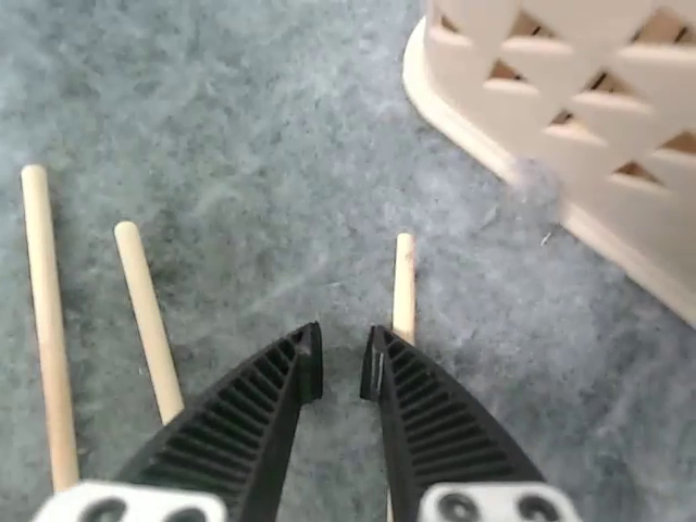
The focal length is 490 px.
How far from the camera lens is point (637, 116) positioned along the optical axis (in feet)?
0.292

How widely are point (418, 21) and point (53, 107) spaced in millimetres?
106

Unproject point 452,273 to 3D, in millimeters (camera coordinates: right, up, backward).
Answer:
(29, -5, -130)

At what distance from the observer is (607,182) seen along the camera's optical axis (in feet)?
0.360

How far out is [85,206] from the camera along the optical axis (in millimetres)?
138

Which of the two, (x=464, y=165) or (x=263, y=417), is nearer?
(x=263, y=417)

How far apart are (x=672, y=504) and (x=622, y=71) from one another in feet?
0.352

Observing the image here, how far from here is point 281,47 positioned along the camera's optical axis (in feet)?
0.459

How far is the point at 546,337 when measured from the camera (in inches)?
5.02

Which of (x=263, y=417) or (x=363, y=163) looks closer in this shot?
(x=263, y=417)

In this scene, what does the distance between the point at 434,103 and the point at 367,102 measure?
0.73 inches

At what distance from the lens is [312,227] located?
13.3cm

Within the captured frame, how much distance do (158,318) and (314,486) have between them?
60mm

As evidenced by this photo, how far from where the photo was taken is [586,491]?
12.4cm

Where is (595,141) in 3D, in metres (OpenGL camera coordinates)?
(0.052, 0.024, -0.102)

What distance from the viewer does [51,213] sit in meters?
0.138

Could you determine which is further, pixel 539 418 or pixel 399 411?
pixel 539 418

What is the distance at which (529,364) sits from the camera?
12.7cm

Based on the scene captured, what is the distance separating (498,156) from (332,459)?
89 mm

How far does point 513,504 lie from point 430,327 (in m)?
0.058

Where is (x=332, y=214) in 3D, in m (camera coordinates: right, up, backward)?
(-0.003, 0.011, -0.134)
